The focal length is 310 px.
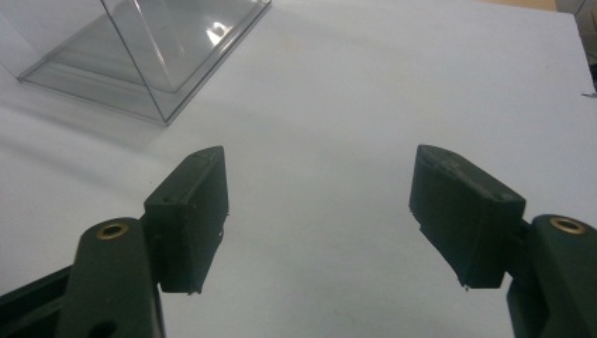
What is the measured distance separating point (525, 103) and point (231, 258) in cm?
24.9

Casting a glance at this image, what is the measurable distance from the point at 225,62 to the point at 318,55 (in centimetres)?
8.4

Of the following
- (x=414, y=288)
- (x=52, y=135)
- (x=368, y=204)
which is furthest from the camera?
(x=52, y=135)

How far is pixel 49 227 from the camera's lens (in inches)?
7.24

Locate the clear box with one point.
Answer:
(148, 57)

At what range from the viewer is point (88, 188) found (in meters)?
0.200

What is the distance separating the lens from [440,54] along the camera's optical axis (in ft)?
0.913

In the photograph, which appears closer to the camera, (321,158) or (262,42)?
(321,158)

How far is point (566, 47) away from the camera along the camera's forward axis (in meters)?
0.280

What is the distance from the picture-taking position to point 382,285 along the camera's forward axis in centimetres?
16.1

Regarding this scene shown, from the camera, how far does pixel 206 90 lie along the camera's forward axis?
0.832 ft

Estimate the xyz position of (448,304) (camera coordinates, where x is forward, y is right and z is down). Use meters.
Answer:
(0.155, 0.077, 0.069)

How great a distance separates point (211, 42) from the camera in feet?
0.921

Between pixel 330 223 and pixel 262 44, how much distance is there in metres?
0.193

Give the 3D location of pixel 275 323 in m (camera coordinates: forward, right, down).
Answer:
(0.152, -0.011, 0.077)

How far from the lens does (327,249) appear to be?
17.3cm

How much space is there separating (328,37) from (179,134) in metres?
0.171

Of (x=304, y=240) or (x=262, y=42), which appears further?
(x=262, y=42)
